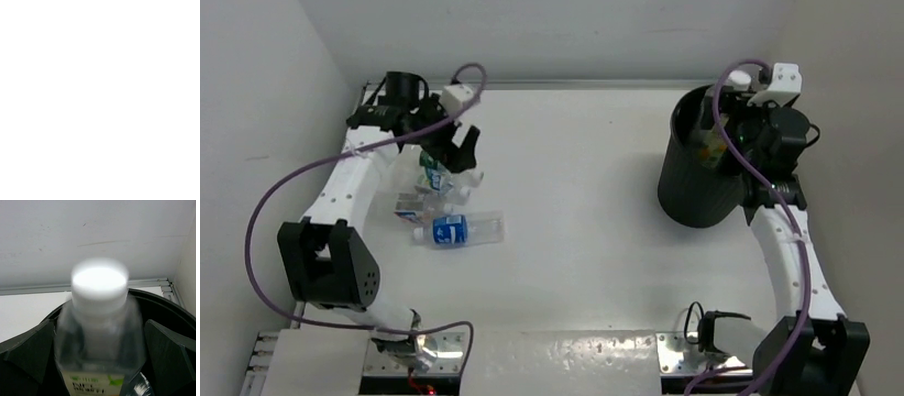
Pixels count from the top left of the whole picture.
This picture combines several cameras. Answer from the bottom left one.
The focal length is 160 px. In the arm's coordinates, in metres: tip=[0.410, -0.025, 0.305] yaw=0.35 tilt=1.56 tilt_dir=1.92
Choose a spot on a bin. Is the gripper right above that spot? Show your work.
Bin: pixel (189, 327)
Spot straight below the gripper: (111, 392)
Offset right in the picture ≈ 0.111 m
Offset up in the picture ≈ 0.026 m
Picture right, in the arm's axes = (cos(yaw), sin(yaw)) = (cos(0.35), sin(0.35)) = (0.939, 0.343)
Picture up, in the arm's axes = (-sin(yaw), cos(yaw)) = (-0.343, 0.939)
Move = offset right × picture right + offset up × picture up = 0.111 × (0.939, 0.343) + 0.026 × (-0.343, 0.939) = (0.095, 0.062) m
Goal = tip + move = (0.410, -0.025) + (0.095, 0.062) = (0.505, 0.037) m
Distance to move = √(0.095² + 0.062²) = 0.113 m
Lined up (within 0.02 m)? 0.113 ≥ 0.02, so no
